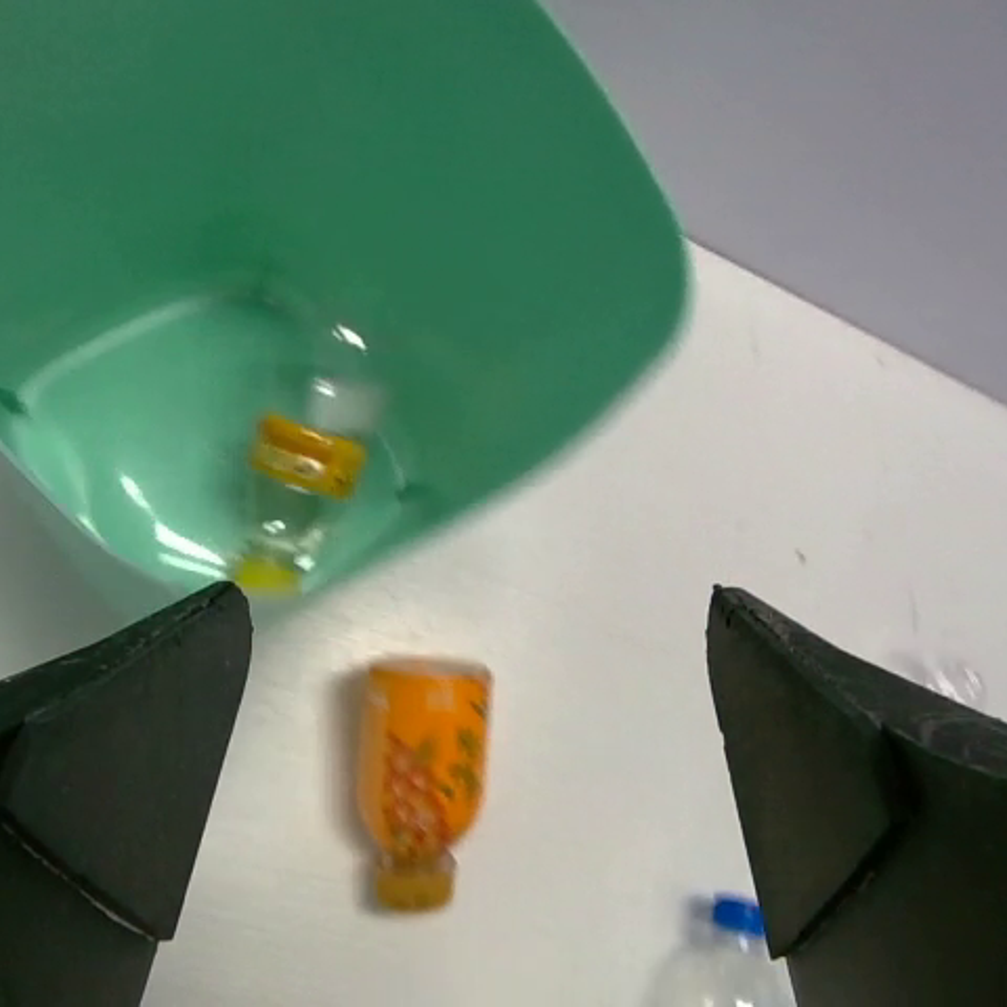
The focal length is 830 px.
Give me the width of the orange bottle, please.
approximately 2.3 inches
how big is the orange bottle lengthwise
approximately 4.7 inches
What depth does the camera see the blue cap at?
approximately 17.9 inches
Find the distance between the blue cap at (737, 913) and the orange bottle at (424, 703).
approximately 8.9 inches
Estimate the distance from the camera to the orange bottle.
approximately 15.0 inches
